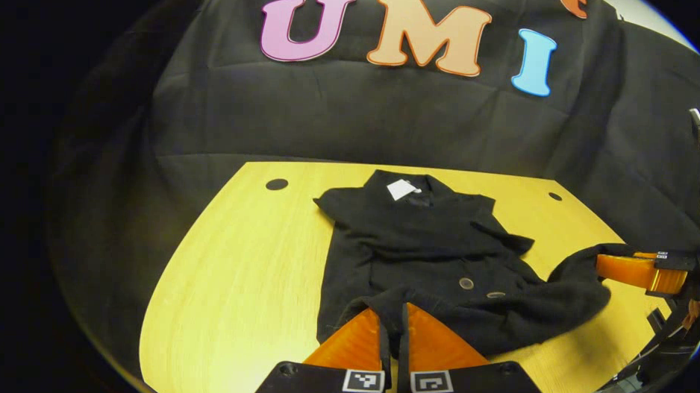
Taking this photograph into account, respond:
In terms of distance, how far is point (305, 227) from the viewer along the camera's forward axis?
15.29 inches

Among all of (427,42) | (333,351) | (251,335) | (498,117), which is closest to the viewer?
(333,351)

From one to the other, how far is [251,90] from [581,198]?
1.29 meters

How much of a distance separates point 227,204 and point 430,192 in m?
0.43

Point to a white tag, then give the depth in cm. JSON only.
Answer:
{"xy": [401, 189], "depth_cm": 50.4}

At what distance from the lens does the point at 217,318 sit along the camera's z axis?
0.22 meters

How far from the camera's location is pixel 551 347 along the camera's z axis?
0.14m

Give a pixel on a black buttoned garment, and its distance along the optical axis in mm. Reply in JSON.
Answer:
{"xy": [414, 234], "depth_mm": 306}

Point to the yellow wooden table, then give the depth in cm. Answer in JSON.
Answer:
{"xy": [233, 279], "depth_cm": 28.1}

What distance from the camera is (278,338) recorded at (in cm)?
21.1

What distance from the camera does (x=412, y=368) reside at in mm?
66

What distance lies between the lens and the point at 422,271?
0.927ft

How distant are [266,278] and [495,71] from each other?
80.2cm

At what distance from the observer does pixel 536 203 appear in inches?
18.46

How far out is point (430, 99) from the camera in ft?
1.97

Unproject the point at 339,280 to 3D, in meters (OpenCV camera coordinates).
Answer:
(-0.016, 0.116, 0.275)

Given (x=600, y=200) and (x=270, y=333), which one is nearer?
(x=270, y=333)

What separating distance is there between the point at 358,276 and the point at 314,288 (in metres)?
0.06

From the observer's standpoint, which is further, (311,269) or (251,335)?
(311,269)

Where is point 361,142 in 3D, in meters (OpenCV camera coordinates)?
(0.030, -0.183, 0.694)
